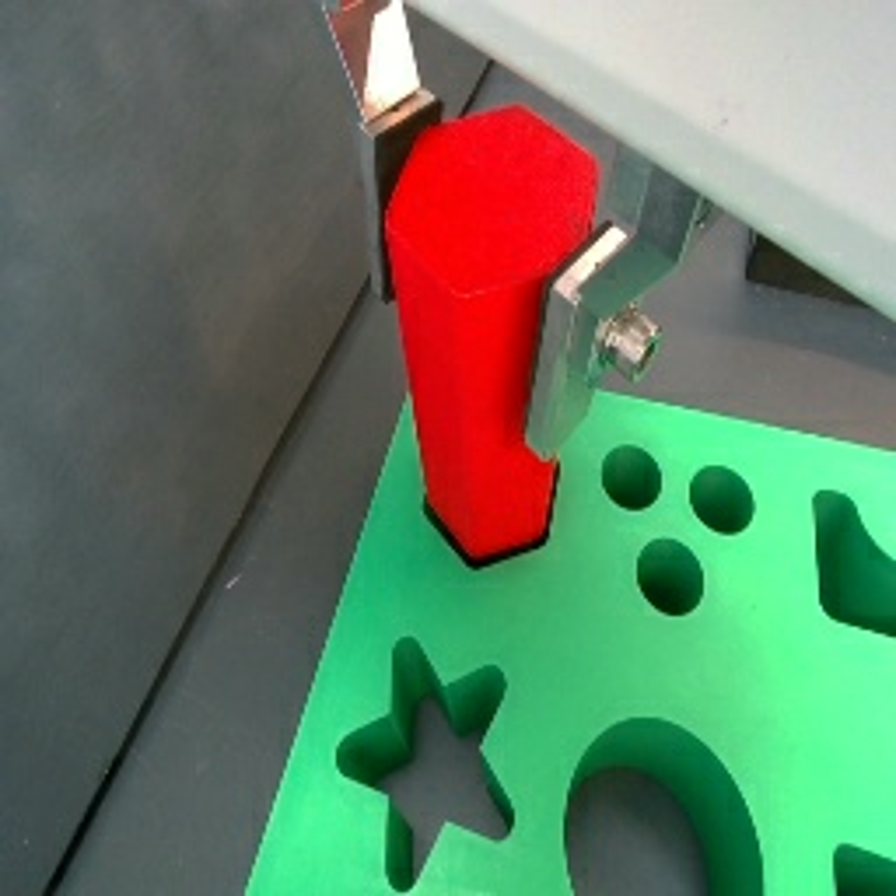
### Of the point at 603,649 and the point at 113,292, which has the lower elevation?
The point at 603,649 is lower.

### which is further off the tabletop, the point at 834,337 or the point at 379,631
It's the point at 379,631.

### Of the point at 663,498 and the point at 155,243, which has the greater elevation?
The point at 155,243 is higher.

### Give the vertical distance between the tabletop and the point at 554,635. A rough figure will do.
Its height is 0.05 m.

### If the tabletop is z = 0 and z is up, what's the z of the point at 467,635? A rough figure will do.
Its height is 0.05 m.

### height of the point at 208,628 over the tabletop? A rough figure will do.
Its height is 0.00 m.

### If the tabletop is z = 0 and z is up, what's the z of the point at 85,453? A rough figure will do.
Its height is 0.06 m.

